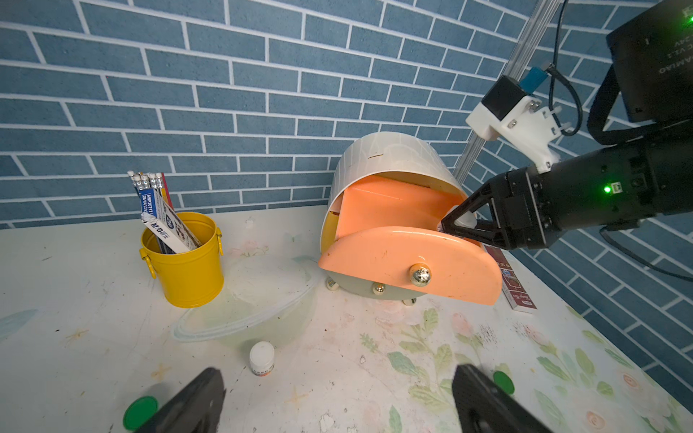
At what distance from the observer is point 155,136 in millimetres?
457

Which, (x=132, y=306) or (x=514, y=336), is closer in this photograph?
(x=132, y=306)

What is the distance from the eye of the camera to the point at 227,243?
51.6 cm

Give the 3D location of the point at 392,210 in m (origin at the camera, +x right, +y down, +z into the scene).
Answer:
(0.081, -0.030, 0.366)

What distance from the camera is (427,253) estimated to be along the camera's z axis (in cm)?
25.3

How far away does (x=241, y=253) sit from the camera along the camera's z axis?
50.3cm

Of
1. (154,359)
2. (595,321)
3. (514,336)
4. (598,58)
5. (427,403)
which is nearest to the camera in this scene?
(154,359)

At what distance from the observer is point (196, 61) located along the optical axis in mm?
415

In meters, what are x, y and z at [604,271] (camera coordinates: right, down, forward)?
(0.618, 0.085, 0.562)

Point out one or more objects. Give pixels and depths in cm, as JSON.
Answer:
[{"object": "white can", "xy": [262, 358], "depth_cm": 33.8}, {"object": "green lid", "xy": [141, 412], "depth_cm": 26.7}]

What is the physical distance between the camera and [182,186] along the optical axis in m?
0.527

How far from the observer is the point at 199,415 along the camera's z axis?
0.249ft

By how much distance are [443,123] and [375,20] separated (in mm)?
349

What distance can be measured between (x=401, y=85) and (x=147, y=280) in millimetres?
656

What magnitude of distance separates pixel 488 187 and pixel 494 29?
61.5 centimetres

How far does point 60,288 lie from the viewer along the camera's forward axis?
1.251 feet

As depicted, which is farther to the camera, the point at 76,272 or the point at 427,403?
the point at 76,272

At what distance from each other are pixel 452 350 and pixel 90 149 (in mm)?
727
